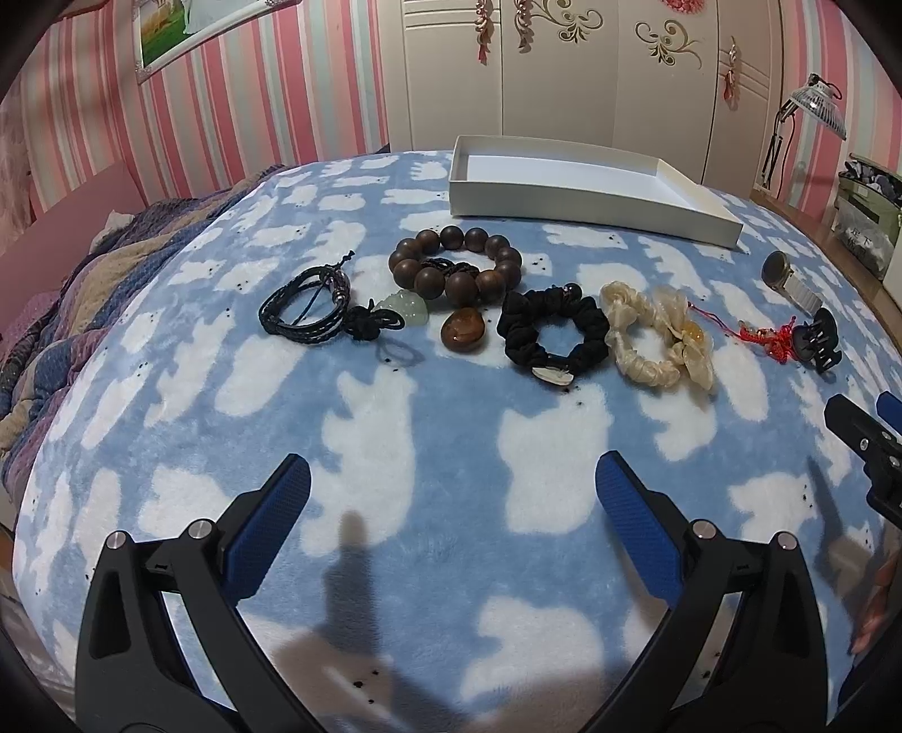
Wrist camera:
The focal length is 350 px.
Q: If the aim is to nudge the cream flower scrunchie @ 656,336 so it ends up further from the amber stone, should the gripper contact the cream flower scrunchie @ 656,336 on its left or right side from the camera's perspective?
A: Left
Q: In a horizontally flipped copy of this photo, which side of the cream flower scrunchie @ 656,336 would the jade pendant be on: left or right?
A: Right
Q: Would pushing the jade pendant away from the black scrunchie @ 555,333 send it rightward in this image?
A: No
